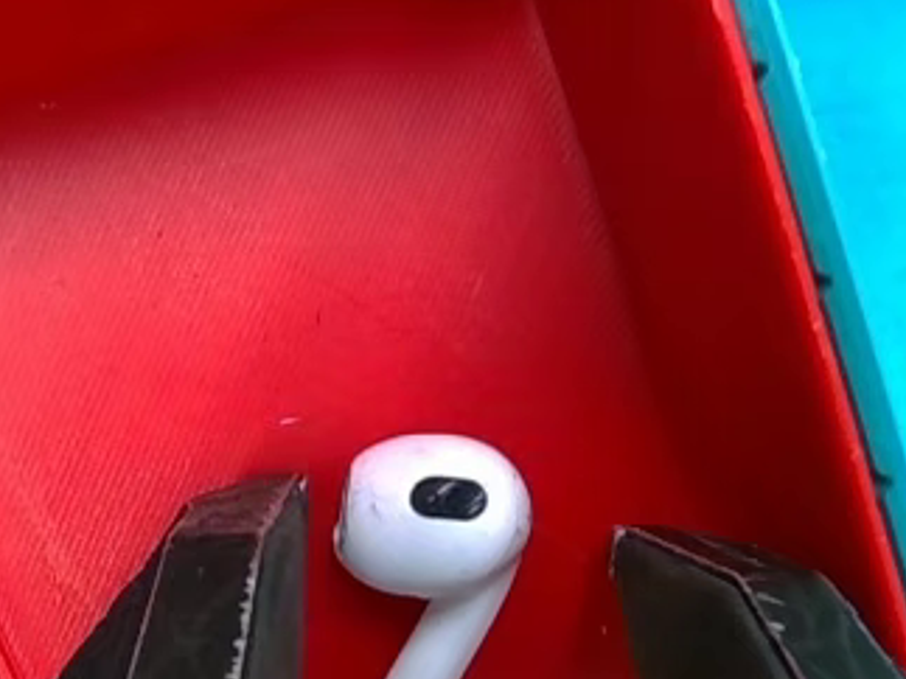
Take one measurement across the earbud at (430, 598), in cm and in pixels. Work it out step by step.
Physical size ≈ 1.5 cm
Opposite edges: (345, 569), (491, 620)
Apparent size = √((491 − 345)² + (620 − 569)²) = 155 px
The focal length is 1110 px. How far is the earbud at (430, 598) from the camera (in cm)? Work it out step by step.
Depth = focal length × physical size / apparent size = 1110 × 1.5 / 155 = 10.7 cm
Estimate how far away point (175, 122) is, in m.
0.103
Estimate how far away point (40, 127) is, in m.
0.100
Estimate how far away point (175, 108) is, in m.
0.102
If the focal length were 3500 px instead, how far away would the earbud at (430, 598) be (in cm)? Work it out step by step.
Depth = focal length × physical size / apparent size = 3500 × 1.5 / 155 = 33.9 cm
